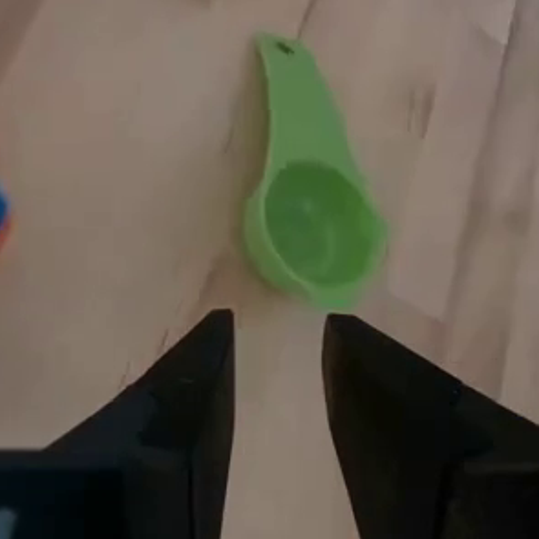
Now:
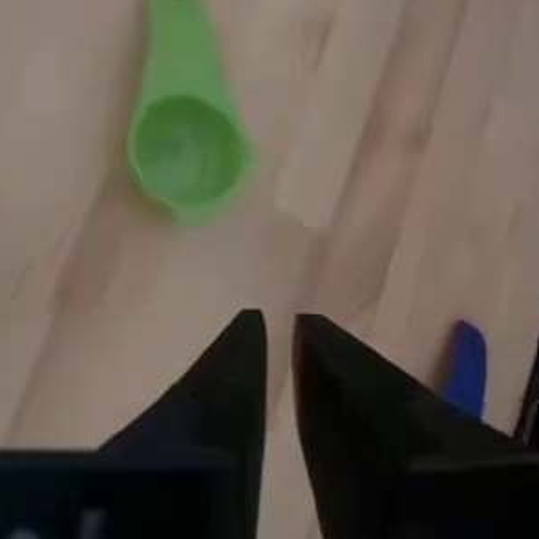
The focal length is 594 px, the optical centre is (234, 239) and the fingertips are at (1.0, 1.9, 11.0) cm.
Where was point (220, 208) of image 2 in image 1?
[354, 291]
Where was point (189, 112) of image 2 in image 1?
[315, 180]
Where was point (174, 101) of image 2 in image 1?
[301, 167]
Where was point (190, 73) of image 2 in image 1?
[315, 137]
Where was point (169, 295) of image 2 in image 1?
[289, 398]
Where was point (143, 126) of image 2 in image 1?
[271, 194]
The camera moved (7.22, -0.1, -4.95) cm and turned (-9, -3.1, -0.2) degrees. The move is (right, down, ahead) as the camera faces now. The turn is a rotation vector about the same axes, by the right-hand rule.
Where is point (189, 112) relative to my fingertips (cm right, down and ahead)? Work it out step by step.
In image 1: (315, 180)
Lens distortion: small
Without the rotation = (315, 180) rotated by (9, 3.1, 0.2) degrees = (351, 83)
Disparity in x = 351 - 189 = 162 px
Pixels from centre = 351 - 234 = 117 px
Depth = (focal length · move right - pixels from centre · move ahead) / disparity = (594 · 7.22 - 117 · (-4.95)) / 162 = (4288.68 - (-579.15)) / 162 = 4867.83 / 162 = 30.0 cm
Right of the camera = (x - centre x) · depth / focal length = (189 - 234) · 30.0 / 594 = -2.3 cm
Down from the camera = (y - centre y) · depth / focal length = (112 - 239) · 30.0 / 594 = -6.4 cm
Offset = (right, down, depth) - fingertips = (-2.3, -6.4, 30.0) - (1.0, 1.9, 11.0) = (-3.3, -8.3, 19.0) cm
Is that point where the fingertips would close? no
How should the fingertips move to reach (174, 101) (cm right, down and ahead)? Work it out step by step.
In image 1: (301, 167)
Lens distortion: small
Without the rotation = (301, 167) rotated by (9, 3.1, 0.2) degrees = (337, 69)
Disparity in x = 337 - 174 = 163 px
Pixels from centre = 337 - 234 = 103 px
Depth = (focal length · move right - pixels from centre · move ahead) / disparity = (594 · 7.22 - 103 · (-4.95)) / 163 = (4288.68 - (-509.85)) / 163 = 4798.53 / 163 = 29.4 cm
Right of the camera = (x - centre x) · depth / focal length = (174 - 234) · 29.4 / 594 = -3.0 cm
Down from the camera = (y - centre y) · depth / focal length = (101 - 239) · 29.4 / 594 = -6.8 cm
Offset = (right, down, depth) - fingertips = (-3.0, -6.8, 29.4) - (1.0, 1.9, 11.0) = (-4.0, -8.7, 18.4) cm
Is that point where the fingertips would close? no
